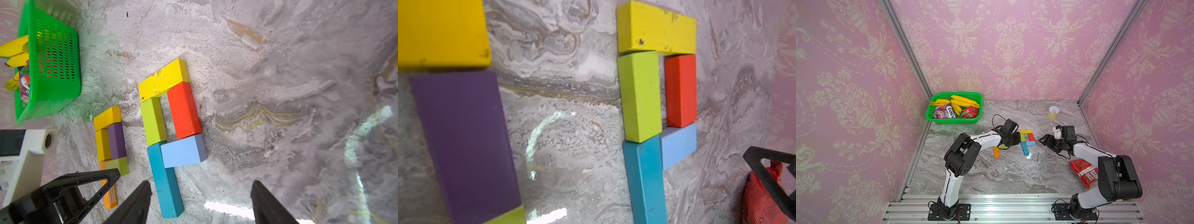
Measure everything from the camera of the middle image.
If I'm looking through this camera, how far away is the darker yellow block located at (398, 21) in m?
Approximately 0.059m.
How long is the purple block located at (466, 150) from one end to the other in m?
Approximately 0.060m.
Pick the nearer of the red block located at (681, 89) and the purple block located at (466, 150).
The purple block.
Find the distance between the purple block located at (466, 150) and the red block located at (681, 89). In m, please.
Approximately 0.169m.
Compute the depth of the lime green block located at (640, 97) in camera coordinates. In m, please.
Approximately 0.131m.
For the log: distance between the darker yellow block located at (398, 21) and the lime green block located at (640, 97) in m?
Approximately 0.127m.
